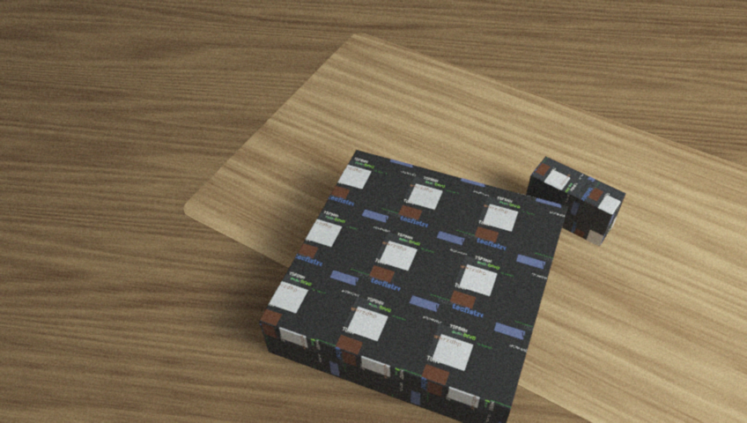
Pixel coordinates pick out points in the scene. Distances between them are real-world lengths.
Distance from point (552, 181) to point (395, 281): 0.20 m
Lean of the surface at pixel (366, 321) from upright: 90°
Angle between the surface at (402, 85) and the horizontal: 0°
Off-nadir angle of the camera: 39°
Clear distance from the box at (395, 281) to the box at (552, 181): 0.02 m
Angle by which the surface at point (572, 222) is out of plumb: 0°
